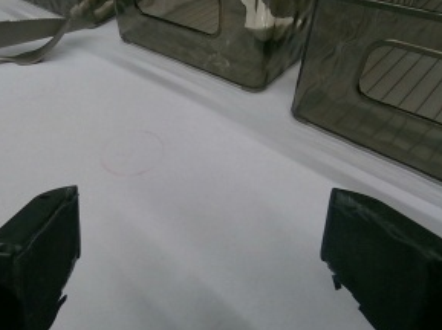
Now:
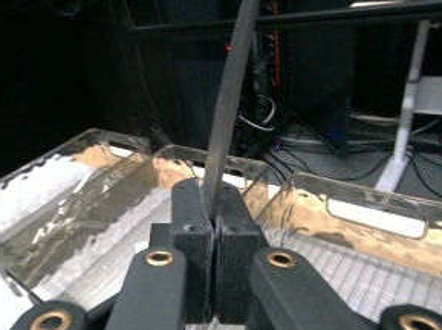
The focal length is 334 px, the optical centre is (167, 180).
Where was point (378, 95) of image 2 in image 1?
out of view
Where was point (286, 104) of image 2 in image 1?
out of view
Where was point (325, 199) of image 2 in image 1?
out of view
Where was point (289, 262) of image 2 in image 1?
on the gripper
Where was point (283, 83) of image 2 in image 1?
out of view
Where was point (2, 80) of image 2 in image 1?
out of view
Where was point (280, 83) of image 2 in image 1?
out of view
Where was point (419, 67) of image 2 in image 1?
out of view
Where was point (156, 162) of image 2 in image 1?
out of view
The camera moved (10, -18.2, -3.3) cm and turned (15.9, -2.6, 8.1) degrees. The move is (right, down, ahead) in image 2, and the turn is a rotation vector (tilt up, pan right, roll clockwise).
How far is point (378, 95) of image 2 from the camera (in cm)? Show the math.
In image 1: out of view, so can't triangulate
Depth by eye ≈ 182.4 cm
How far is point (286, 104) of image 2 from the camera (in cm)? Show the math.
In image 1: out of view, so can't triangulate
Depth by eye ≈ 184.1 cm
